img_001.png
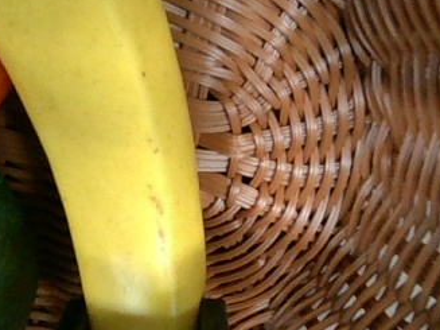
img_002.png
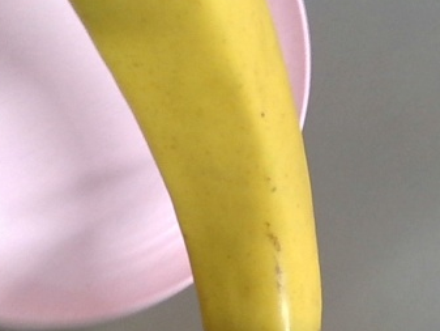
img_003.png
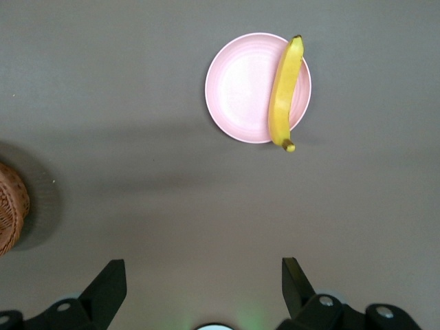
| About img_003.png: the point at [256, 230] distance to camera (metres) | 0.590 |
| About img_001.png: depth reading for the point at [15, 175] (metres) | 0.174 |
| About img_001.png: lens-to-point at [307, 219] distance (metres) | 0.178 |
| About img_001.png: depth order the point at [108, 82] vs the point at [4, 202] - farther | point at [4, 202] |
